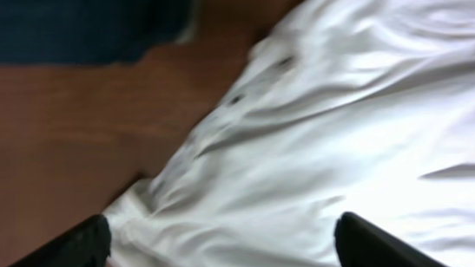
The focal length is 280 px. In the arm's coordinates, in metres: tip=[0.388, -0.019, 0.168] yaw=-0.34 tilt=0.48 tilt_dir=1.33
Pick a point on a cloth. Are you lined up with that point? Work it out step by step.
Cloth: pixel (352, 125)
Going straight down, the gripper lands at: (230, 167)
Offset right in the picture ≈ 0.113 m
Offset up in the picture ≈ 0.042 m
Picture right, in the arm's axes = (cos(yaw), sin(yaw)) = (cos(-0.34), sin(-0.34)) = (0.943, -0.333)
Picture up, in the arm's axes = (-sin(yaw), cos(yaw)) = (0.333, 0.943)
Move = offset right * picture right + offset up * picture up = 0.113 * (0.943, -0.333) + 0.042 * (0.333, 0.943) = (0.121, 0.002) m
New position = tip + move = (0.388, -0.019) + (0.121, 0.002) = (0.509, -0.017) m
Distance to move = sqrt(0.121^2 + 0.002^2) = 0.121 m
Lined up (within 0.02 m)? 0.121 >= 0.02, so no
